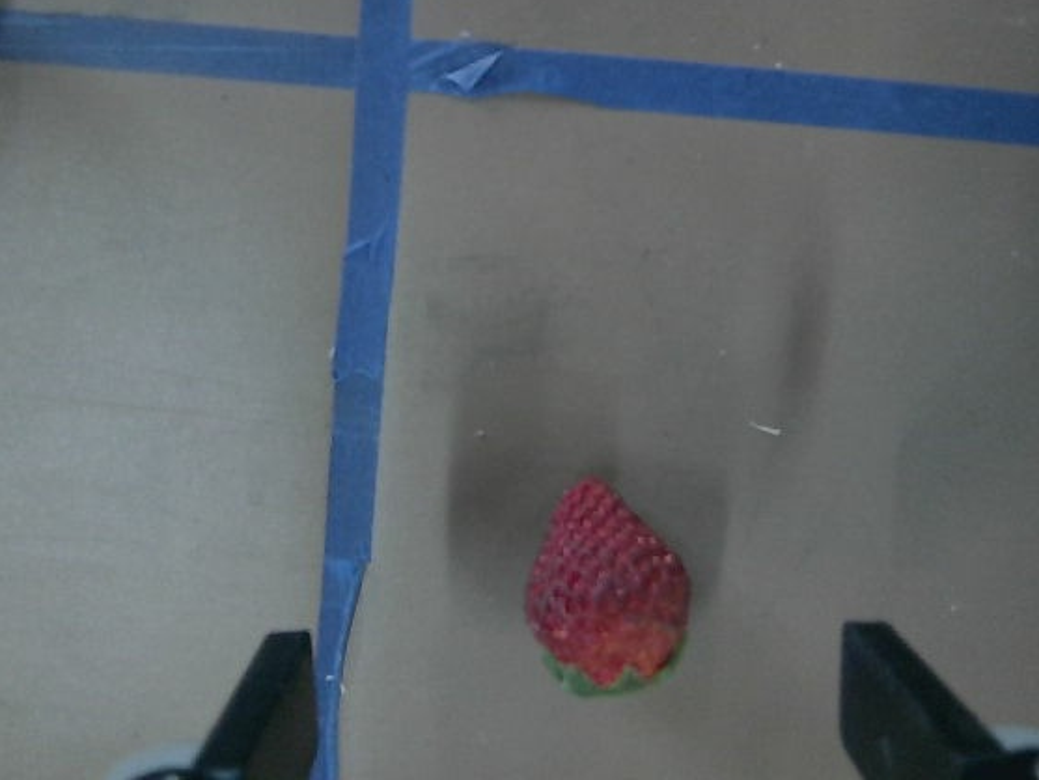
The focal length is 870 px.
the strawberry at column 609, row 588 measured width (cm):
3.2
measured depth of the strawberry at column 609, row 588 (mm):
157
